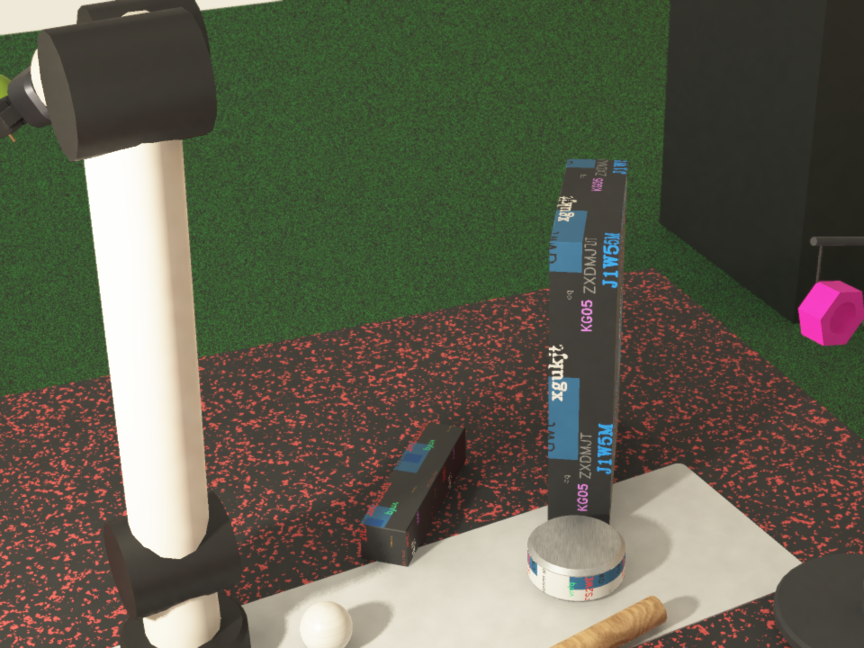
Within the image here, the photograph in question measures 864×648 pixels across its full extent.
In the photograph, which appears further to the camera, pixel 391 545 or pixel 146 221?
pixel 391 545

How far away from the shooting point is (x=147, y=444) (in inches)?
37.04

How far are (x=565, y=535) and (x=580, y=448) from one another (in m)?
0.081

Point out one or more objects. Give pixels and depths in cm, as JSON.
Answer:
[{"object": "can", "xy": [576, 558], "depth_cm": 114.2}, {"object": "box", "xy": [413, 494], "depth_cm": 122.7}]

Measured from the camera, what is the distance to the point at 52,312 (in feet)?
9.860

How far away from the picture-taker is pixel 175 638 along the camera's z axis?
1050mm

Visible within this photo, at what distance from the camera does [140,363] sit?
89.7 cm

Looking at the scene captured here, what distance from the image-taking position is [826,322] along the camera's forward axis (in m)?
0.891

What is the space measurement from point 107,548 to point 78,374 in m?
1.762

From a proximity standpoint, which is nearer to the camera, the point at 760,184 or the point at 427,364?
the point at 427,364

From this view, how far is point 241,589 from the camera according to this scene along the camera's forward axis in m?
1.179

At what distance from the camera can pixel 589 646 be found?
1065 mm

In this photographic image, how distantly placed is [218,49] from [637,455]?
378.1 centimetres

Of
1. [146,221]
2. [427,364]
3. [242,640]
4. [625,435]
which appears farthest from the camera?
[427,364]

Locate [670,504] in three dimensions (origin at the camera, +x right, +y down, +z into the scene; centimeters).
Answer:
(22.6, 17.0, 126.5)

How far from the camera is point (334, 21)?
5.100 m

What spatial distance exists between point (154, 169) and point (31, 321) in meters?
2.273

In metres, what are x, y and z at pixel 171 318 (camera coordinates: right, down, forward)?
(-0.172, -0.004, 0.885)
